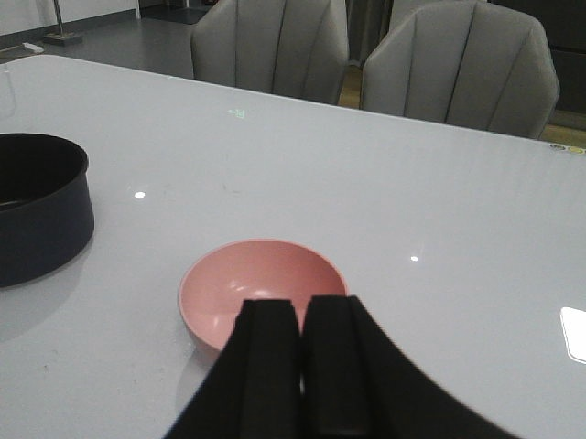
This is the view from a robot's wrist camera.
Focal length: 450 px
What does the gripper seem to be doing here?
It seems to be reaching toward a pink bowl on the table, perhaps to pick it up.

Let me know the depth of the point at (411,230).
about 55.3 centimeters

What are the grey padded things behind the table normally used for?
Sitting on

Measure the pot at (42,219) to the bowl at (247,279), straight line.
about 19.0 centimeters

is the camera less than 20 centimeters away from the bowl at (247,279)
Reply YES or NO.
NO

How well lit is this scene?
Brightly lit, with small reflections on the tabletop

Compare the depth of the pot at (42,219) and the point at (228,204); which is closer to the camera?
the pot at (42,219)

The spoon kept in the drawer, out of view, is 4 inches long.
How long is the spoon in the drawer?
The spoon in the drawer is 4 inches long.

